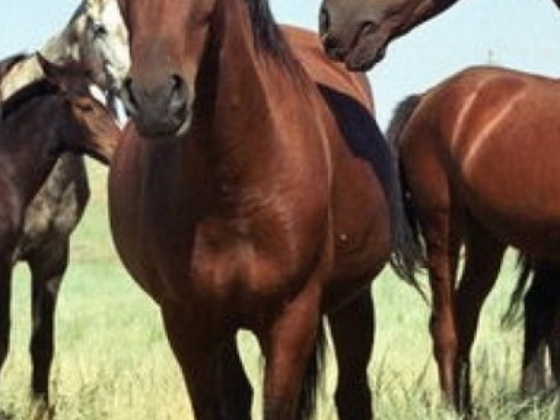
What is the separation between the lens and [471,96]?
22.5 meters

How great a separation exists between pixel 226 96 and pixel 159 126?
3.65 ft

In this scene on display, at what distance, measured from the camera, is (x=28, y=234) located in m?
22.7

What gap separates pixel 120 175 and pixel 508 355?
13.1 m

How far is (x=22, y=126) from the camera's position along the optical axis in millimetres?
21515

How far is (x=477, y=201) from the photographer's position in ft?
70.5

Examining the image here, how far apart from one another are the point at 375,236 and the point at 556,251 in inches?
348

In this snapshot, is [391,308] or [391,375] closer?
[391,375]

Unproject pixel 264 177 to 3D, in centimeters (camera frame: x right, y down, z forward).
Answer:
(-4, -10, 1032)

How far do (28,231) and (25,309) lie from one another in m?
20.4

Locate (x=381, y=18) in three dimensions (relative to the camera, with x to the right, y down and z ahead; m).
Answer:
(0.29, -0.55, 10.13)

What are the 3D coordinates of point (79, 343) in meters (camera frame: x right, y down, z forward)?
(-1.74, 1.15, 30.70)

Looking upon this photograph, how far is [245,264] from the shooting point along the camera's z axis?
10257 mm

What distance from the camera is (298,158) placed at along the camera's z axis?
1053 cm

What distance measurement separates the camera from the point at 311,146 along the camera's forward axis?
10729 millimetres

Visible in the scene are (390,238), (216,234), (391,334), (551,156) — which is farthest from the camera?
(391,334)

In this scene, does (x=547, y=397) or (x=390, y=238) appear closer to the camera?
(x=390, y=238)

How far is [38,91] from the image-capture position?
22.0 m

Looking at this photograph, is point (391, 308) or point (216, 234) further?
point (391, 308)

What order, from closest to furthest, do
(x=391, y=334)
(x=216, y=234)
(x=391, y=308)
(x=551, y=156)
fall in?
(x=216, y=234)
(x=551, y=156)
(x=391, y=334)
(x=391, y=308)

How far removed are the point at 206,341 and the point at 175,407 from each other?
29.4ft

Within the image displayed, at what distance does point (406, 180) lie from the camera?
76.8 feet

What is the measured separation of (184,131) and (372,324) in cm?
353
